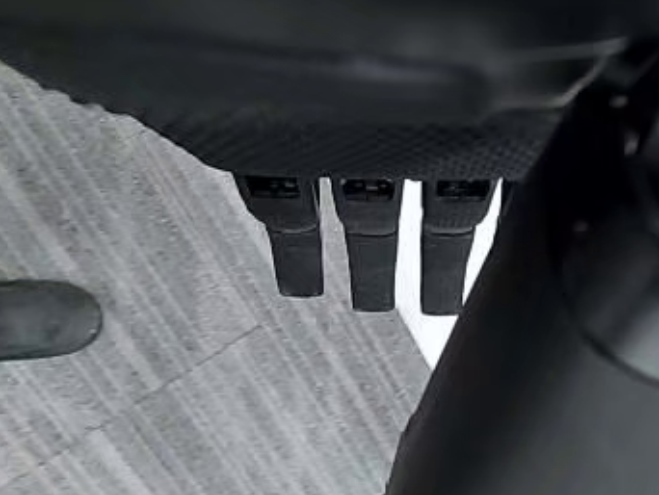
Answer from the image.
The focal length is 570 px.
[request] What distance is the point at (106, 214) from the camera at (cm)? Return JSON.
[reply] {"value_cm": 58.7}
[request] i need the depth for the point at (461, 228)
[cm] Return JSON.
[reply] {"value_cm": 13.2}
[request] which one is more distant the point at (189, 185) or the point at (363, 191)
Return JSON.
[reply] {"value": "point at (189, 185)"}
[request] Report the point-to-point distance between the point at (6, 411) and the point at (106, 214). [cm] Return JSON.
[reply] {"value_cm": 19.9}
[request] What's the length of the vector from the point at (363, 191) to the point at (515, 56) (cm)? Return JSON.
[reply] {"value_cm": 7.4}
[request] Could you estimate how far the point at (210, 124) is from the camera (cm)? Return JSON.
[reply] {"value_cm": 7.7}
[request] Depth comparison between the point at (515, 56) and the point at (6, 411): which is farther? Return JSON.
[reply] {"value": "point at (6, 411)"}
